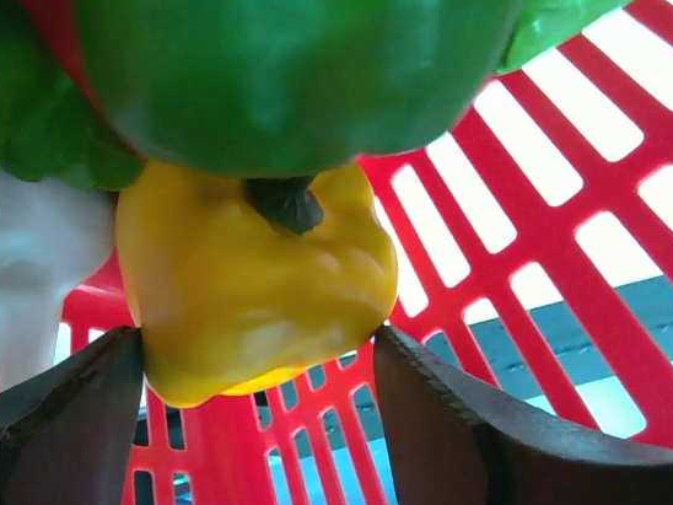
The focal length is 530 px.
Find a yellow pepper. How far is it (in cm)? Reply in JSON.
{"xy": [258, 299], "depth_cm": 12.0}
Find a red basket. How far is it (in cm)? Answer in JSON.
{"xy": [595, 188], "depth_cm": 11.6}
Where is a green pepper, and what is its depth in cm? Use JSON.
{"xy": [269, 74], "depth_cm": 7.3}
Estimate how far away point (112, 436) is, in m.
0.115
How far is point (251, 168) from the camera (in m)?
0.087
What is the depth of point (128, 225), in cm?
13.6
